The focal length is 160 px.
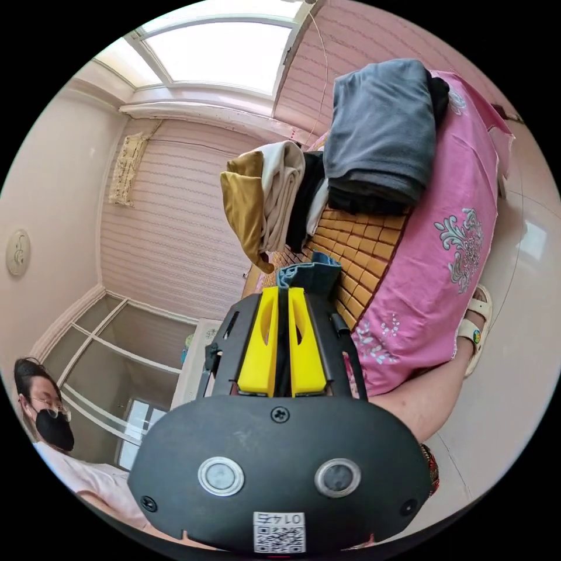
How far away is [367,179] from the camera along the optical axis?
179mm

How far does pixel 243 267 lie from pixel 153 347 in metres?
1.949

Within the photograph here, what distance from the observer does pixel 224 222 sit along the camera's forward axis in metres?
1.753

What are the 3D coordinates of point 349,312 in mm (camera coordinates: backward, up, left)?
(-252, -40, -108)

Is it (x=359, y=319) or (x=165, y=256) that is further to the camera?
(x=165, y=256)

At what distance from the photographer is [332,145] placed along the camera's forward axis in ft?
0.757

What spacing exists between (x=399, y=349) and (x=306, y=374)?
199 millimetres

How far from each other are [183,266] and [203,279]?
31.5 centimetres

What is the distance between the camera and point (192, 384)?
135.1 centimetres

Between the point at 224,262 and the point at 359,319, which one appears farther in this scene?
the point at 224,262

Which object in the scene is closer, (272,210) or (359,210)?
(359,210)

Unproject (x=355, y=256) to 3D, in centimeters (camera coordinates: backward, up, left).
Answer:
(-26.5, 5.4, -12.6)

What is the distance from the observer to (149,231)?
1.510 m

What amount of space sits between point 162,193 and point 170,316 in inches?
61.67

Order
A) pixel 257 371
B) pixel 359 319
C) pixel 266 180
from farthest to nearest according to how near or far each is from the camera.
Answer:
pixel 266 180, pixel 359 319, pixel 257 371

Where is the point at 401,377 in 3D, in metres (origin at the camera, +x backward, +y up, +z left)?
(-0.200, -0.144, -0.192)

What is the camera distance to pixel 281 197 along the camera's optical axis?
36.2cm

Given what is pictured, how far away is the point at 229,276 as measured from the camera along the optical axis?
2.051 metres

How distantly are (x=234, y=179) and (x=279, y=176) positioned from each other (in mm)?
140

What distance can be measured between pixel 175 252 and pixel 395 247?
7.092 ft

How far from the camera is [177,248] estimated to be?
5.637ft

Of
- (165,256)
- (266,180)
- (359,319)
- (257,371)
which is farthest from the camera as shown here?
(165,256)

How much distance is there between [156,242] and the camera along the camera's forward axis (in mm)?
1599
